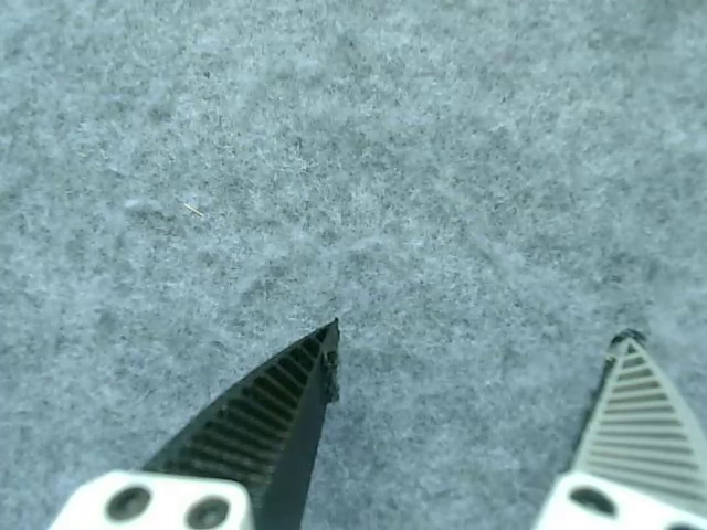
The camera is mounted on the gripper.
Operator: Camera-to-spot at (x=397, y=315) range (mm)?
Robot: 134mm
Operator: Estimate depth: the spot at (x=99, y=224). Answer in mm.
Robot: 144mm
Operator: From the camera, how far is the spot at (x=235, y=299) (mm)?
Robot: 139mm
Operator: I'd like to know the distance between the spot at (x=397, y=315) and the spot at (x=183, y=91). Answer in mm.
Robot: 88mm
